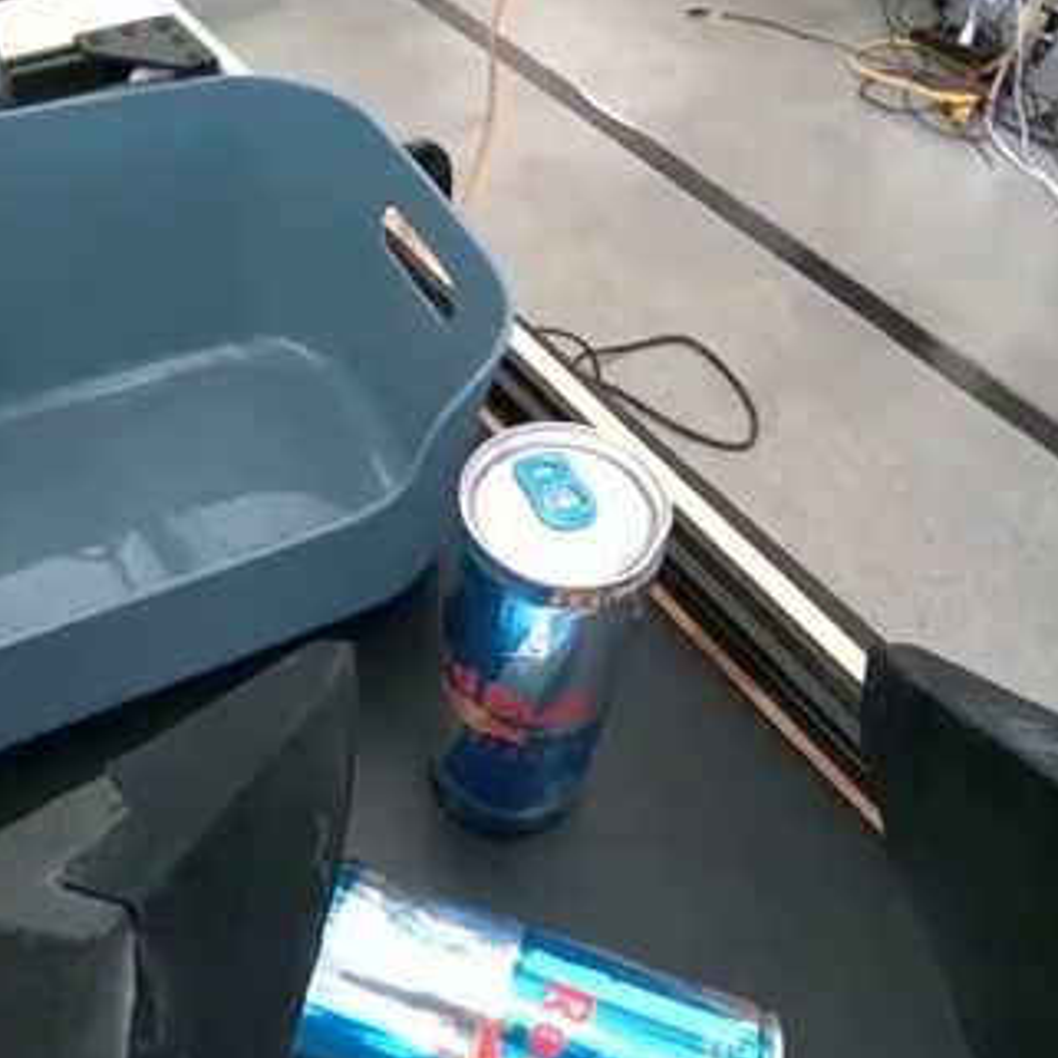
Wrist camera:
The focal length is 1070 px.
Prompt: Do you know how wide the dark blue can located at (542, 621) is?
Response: About 1.8 inches across.

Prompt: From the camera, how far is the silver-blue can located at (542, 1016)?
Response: 10.3 inches, roughly.

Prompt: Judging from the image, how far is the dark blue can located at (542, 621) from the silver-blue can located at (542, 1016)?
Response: About 3.9 inches.

